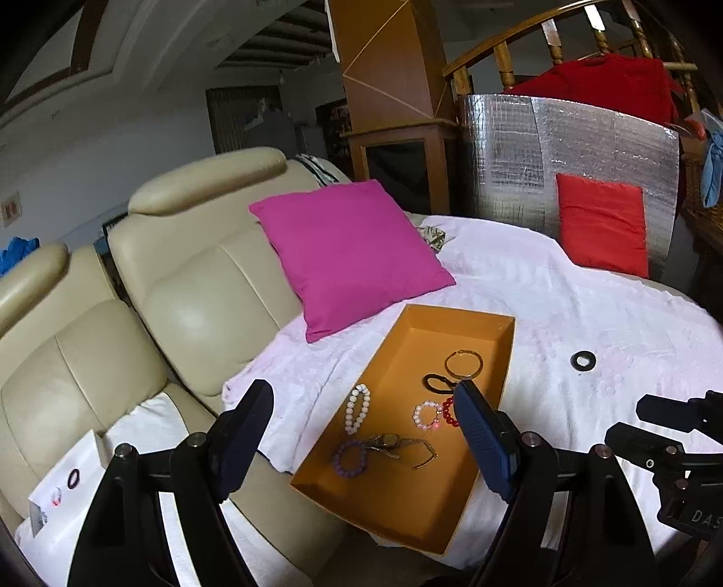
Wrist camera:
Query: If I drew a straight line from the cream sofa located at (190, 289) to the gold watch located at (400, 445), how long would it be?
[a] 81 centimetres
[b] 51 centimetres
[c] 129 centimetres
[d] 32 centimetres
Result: [b]
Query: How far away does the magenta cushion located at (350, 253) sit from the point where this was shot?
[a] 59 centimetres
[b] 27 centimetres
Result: [a]
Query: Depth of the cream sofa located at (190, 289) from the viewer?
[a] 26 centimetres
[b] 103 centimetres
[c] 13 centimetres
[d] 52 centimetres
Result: [d]
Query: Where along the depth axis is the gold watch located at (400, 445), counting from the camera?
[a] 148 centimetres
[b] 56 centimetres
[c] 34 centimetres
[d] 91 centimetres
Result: [c]
